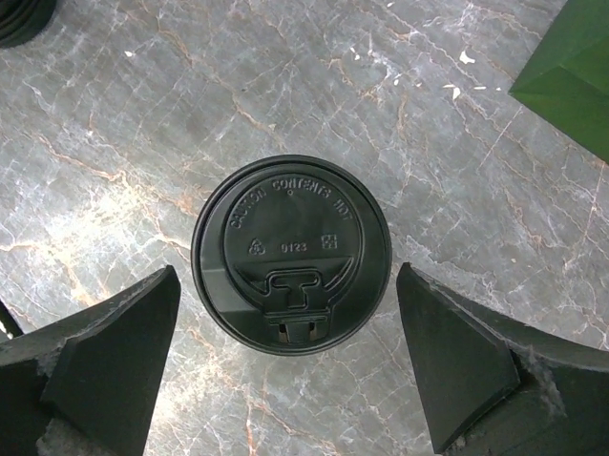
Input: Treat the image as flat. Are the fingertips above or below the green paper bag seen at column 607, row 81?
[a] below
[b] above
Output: a
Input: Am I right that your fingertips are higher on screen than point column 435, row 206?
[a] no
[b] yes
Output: a
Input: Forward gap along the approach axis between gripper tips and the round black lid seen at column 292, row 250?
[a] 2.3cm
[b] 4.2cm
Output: a
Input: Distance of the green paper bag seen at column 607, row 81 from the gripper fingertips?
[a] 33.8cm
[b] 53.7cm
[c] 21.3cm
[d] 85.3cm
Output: c
